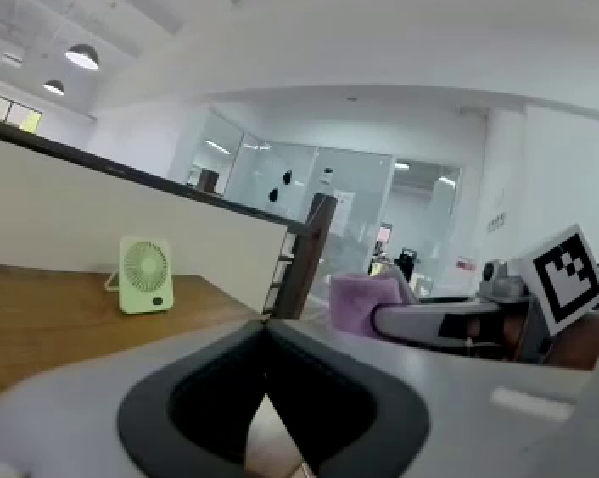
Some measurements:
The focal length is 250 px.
**Which sits further from the lens, the fan at pixel (143, 275) or the spot at pixel (185, 44)?**
the spot at pixel (185, 44)

**Distance, the fan at pixel (143, 275) to the spot at pixel (396, 161)?**
12.3 feet

**Estimate depth: the spot at pixel (90, 78).**
12.8 feet

**Report the depth value at the spot at pixel (484, 287).**
0.8 feet

**I'd like to know how much farther the spot at pixel (304, 204) is than the spot at pixel (224, 311) from where the camera is.**
11.3 feet

**I need the actual distance from the spot at pixel (90, 78) to the spot at pixel (484, 287), not the on-screen one.**
23.1 feet

**Compare the spot at pixel (409, 222) with the spot at pixel (396, 161): which one is closer to the camera?**
the spot at pixel (396, 161)

